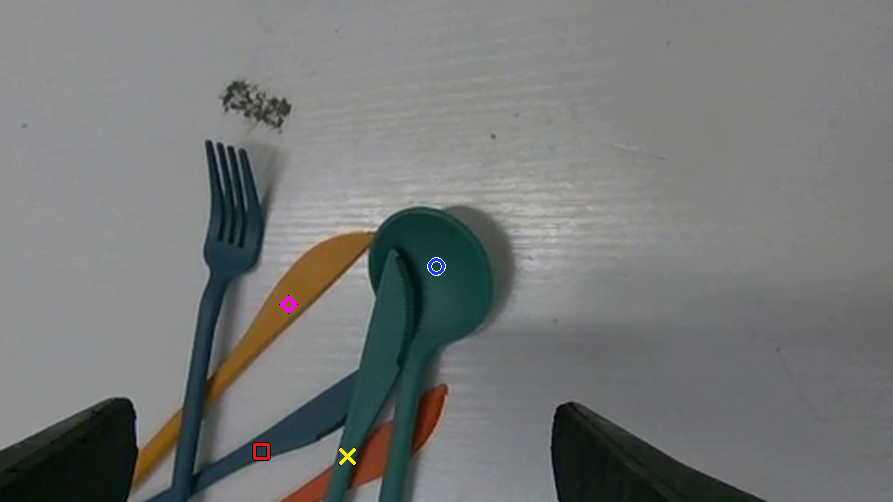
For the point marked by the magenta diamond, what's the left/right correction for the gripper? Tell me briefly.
Roughly 2.3 centimeters left.
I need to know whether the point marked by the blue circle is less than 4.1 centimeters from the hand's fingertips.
No
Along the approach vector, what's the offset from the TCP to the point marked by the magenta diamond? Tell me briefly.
9.1 centimeters or so.
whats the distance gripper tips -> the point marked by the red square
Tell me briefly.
Approximately 13.1 centimeters.
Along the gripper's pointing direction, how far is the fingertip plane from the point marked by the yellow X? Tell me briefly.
That'd be 4.4 centimeters.
